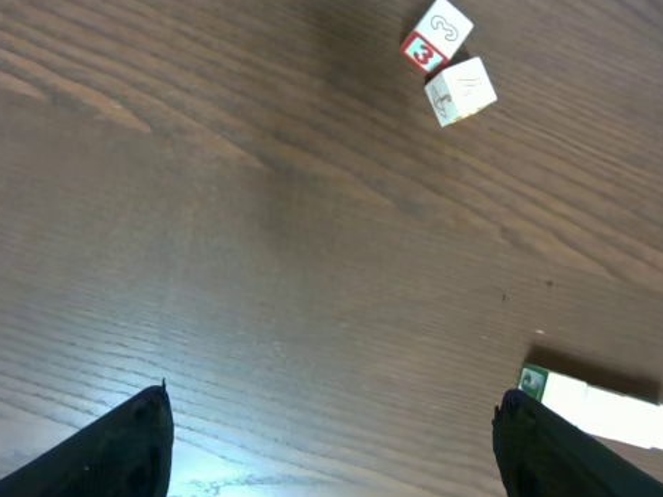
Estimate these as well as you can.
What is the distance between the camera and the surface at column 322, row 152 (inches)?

roughly 11.9 inches

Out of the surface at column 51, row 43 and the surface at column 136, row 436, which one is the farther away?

the surface at column 51, row 43

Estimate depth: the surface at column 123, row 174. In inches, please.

roughly 11.0 inches

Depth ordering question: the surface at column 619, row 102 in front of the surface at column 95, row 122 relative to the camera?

no

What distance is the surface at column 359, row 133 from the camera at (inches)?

roughly 12.2 inches

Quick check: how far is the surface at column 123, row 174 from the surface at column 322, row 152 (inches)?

roughly 4.9 inches

